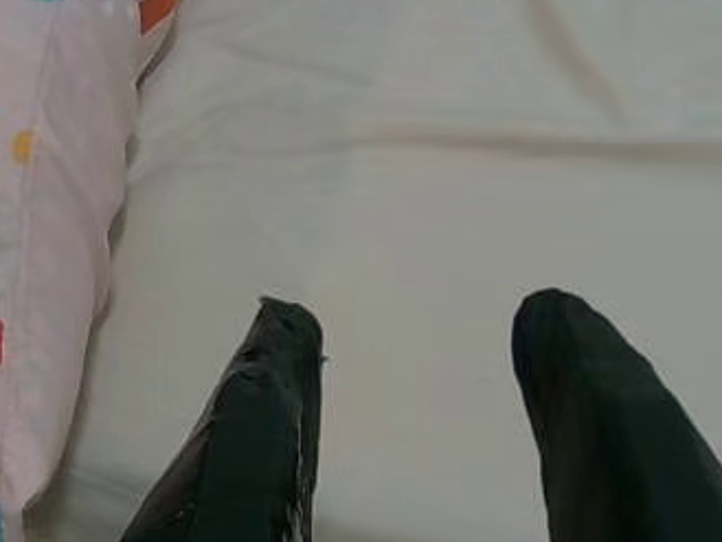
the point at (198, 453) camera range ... 7.7 cm
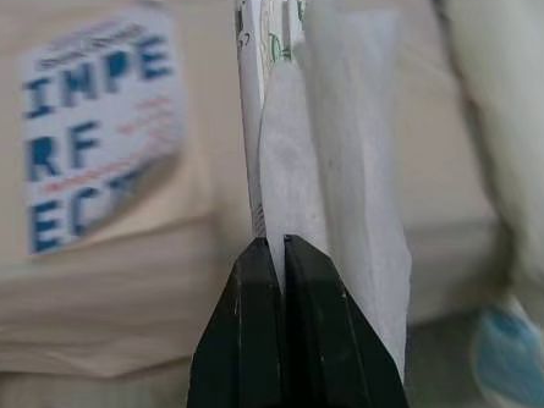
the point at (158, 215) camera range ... 36.3 cm
